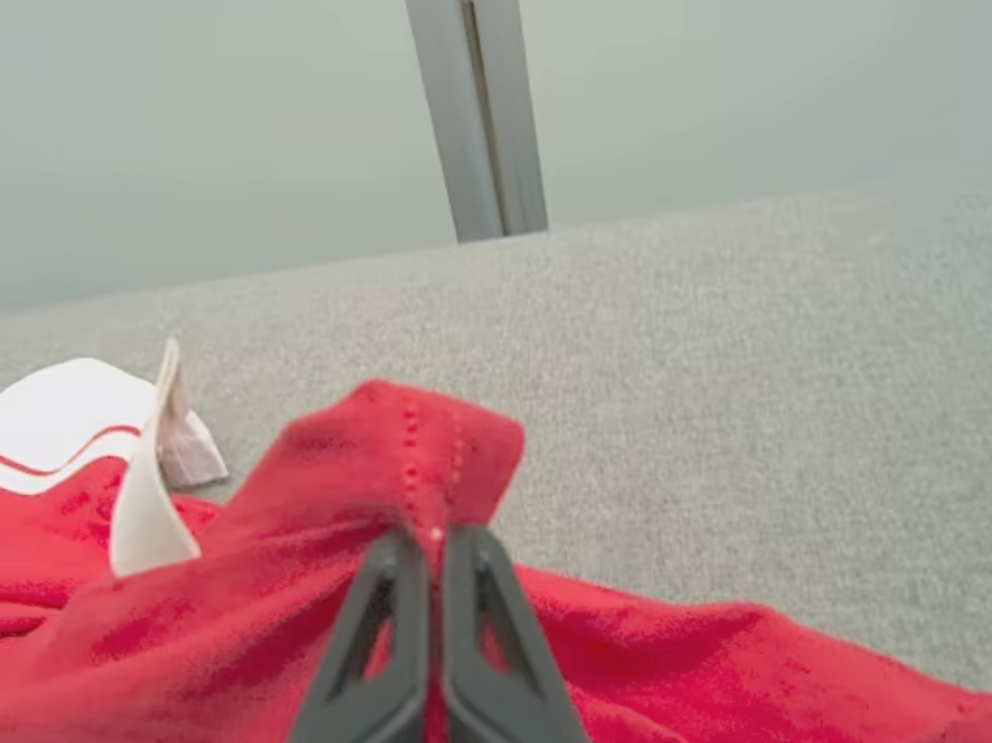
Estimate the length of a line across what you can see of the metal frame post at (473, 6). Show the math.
Physical span ≈ 7.6 cm
Endpoints: (409, 17), (517, 0)
Span in pixels = √((517 - 409)² + (17 - 0)²) = 109 px
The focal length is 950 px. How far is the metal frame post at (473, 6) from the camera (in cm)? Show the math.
Depth = focal length × physical span / span in pixels = 950 × 7.6 / 109 = 66.2 cm
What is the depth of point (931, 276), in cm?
33.1
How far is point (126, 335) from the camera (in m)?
0.449
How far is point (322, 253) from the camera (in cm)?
78.9
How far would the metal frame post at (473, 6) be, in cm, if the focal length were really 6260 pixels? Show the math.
Depth = focal length × physical span / span in pixels = 6260 × 7.6 / 109 = 436.5 cm
